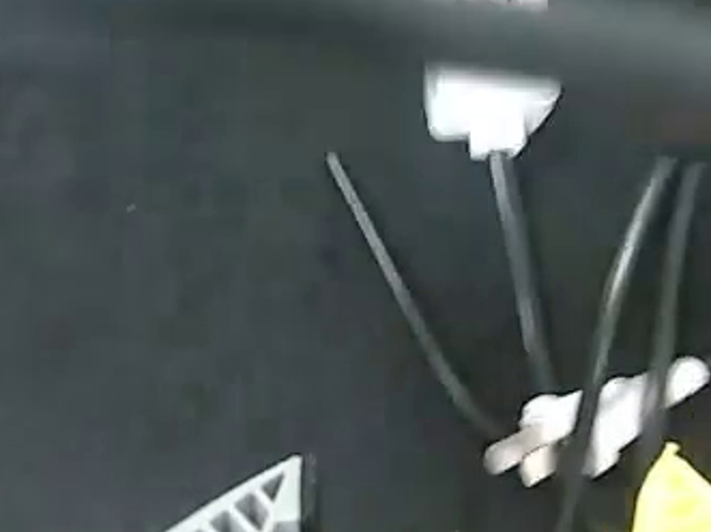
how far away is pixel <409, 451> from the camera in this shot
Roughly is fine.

~23 cm

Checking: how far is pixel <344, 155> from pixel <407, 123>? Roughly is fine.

~2 cm

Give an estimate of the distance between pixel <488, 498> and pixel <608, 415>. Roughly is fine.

~3 cm

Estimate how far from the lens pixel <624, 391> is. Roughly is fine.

~23 cm

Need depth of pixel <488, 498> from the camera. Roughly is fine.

~22 cm

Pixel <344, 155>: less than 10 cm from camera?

no

